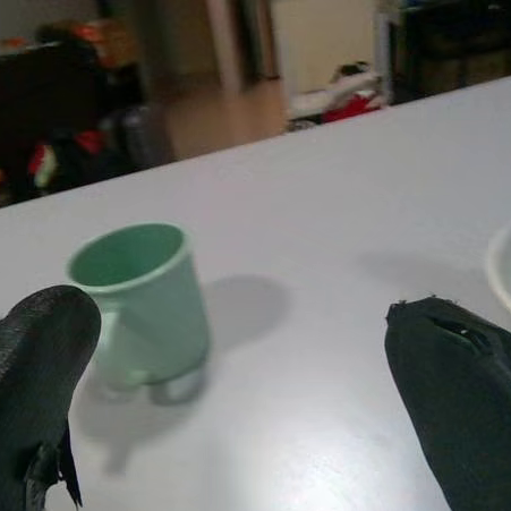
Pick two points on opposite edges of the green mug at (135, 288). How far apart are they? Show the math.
Actual size ~ 10.7 cm
Opposite edges: (121, 229), (159, 382)
Size in pixels = sqrt((159 - 121)**2 + (382 - 229)**2) = 158 px
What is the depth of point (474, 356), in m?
0.072
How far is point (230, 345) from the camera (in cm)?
32.0
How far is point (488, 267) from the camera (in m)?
0.226
